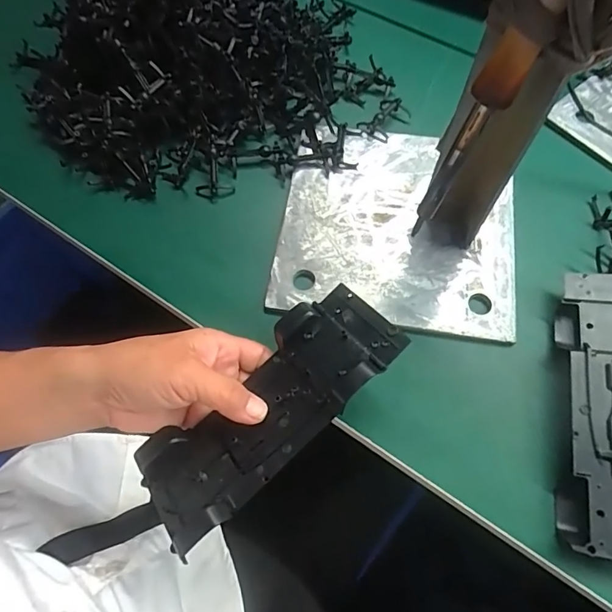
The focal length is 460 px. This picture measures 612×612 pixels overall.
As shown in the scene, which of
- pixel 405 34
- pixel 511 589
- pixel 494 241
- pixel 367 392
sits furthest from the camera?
pixel 511 589

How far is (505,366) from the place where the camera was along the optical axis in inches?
13.75

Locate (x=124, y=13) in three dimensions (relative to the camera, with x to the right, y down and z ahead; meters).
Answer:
(-0.158, -0.254, 0.400)

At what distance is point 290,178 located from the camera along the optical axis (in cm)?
42.8

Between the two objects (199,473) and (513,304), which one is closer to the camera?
(199,473)

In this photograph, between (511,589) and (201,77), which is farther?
(511,589)

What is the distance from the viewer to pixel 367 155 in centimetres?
43.1

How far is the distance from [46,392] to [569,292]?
14.79 inches

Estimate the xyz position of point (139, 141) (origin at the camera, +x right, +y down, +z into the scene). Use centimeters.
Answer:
(-15.7, -15.6, 43.4)

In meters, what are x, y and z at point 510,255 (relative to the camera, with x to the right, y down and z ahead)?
(0.172, -0.042, 0.386)

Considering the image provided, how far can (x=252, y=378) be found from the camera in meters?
0.328

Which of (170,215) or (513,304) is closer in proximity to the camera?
(513,304)

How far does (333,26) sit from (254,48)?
13.6 centimetres

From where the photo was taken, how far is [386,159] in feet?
1.400

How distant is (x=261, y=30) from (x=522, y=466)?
1.424 ft

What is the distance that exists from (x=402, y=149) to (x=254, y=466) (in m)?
0.311

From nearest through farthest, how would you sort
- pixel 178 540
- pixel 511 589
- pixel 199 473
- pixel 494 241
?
1. pixel 178 540
2. pixel 199 473
3. pixel 494 241
4. pixel 511 589

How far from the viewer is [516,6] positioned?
0.735 feet

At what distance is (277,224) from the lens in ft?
1.320

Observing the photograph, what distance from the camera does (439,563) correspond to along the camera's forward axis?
0.737 meters

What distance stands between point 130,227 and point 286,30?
0.782 ft

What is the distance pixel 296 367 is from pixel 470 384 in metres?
0.135

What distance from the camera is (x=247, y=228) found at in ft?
1.325
